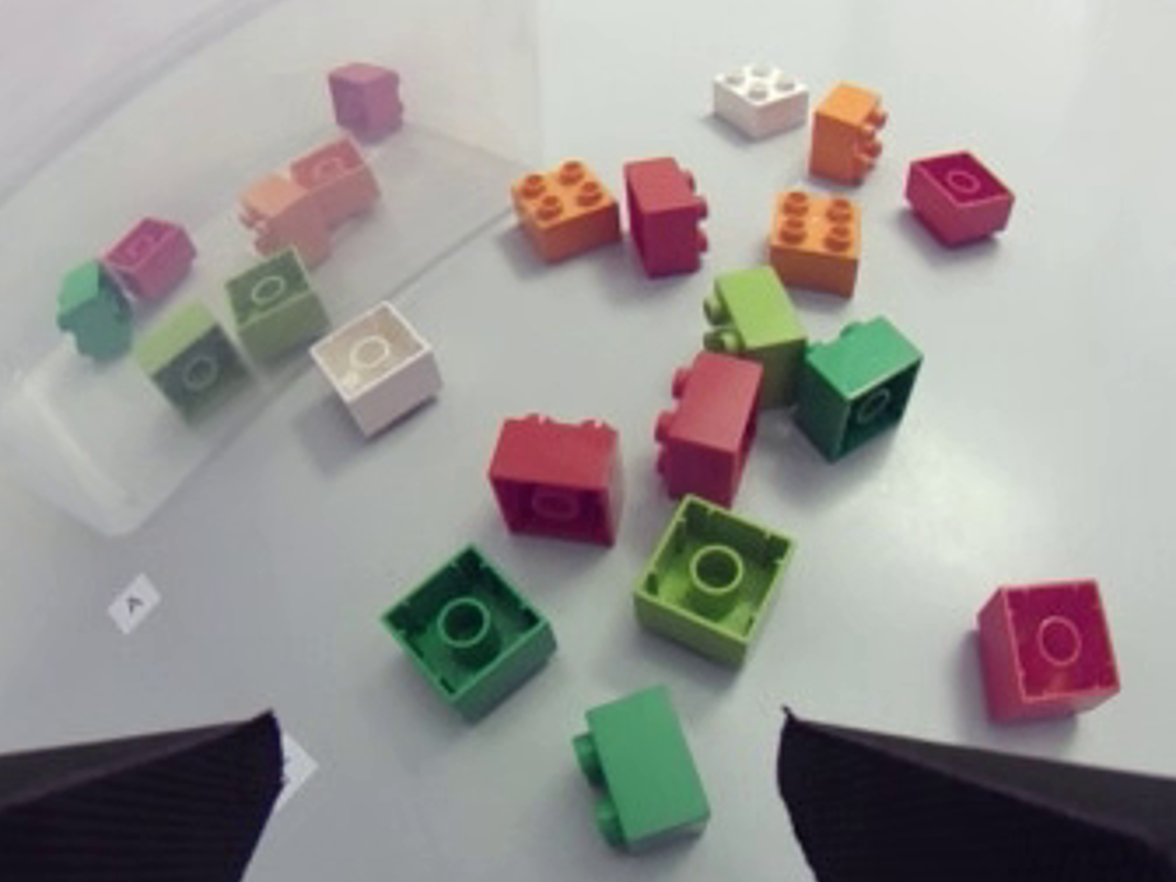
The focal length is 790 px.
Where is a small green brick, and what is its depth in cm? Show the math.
Pixel: (642, 764)
Edge pixels: (592, 789), (692, 756)
Size in the image = sqrt((692 - 592)^2 + (789 - 756)^2) = 105 px
Actual size ≈ 2.3 cm
Distance = focal length * actual size / size in the image = 790 * 2.3 / 105 = 17.3 cm
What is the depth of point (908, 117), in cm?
30.5
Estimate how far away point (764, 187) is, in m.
0.29
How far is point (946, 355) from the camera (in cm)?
23.8
